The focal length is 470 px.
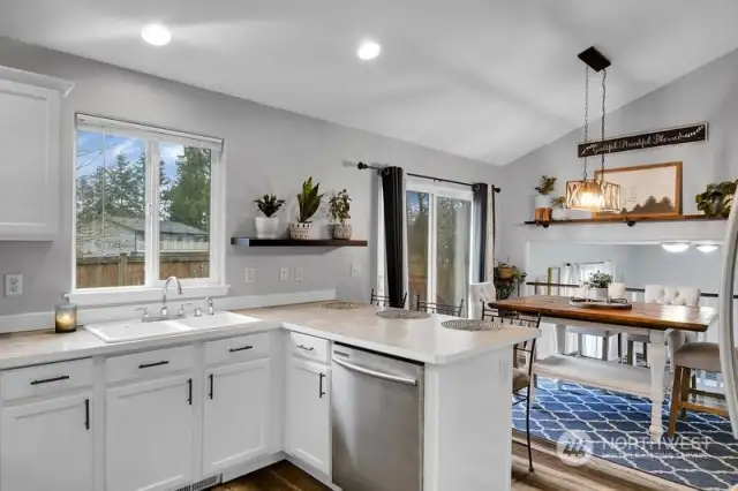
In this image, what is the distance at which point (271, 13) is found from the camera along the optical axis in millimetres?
2523

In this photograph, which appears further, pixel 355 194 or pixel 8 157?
pixel 355 194

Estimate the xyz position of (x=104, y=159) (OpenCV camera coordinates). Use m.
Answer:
(-1.59, -0.52, 2.86)

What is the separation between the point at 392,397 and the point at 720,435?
2.80 meters

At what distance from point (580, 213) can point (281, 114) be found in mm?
3547

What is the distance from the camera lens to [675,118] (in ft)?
15.1

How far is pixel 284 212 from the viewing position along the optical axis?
3580 mm

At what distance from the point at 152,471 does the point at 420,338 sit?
1470 millimetres

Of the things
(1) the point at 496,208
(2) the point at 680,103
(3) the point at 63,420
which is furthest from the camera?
(1) the point at 496,208

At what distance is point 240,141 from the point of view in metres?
3.33

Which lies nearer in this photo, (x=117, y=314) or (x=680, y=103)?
(x=117, y=314)

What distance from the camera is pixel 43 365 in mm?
2016

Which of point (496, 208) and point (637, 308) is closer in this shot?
point (637, 308)

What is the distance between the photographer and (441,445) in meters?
2.03

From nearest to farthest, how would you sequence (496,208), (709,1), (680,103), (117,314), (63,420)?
1. (63,420)
2. (117,314)
3. (709,1)
4. (680,103)
5. (496,208)

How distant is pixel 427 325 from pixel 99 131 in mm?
2237

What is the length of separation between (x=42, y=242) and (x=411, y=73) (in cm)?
255

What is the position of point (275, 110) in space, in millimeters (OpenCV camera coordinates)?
(-695, -1003, 3514)

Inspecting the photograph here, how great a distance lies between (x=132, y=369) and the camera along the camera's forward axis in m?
2.27

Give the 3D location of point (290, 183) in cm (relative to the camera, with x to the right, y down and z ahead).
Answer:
(-60, -47, 361)

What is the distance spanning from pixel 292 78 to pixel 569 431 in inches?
125

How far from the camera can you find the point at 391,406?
2166 mm

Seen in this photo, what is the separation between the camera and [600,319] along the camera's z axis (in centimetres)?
358
